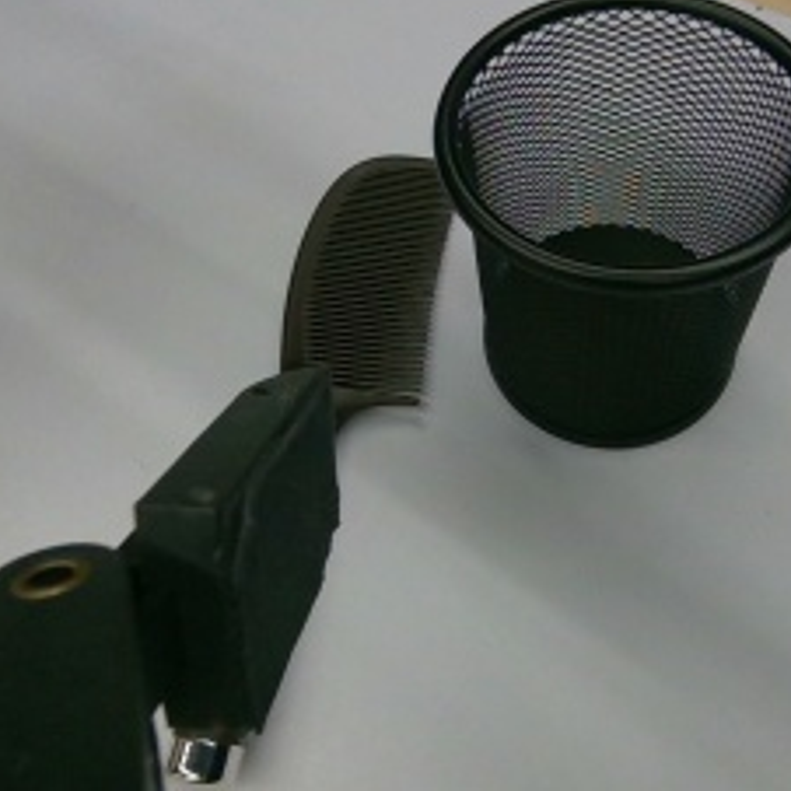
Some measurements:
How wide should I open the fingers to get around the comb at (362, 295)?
1.9 in.
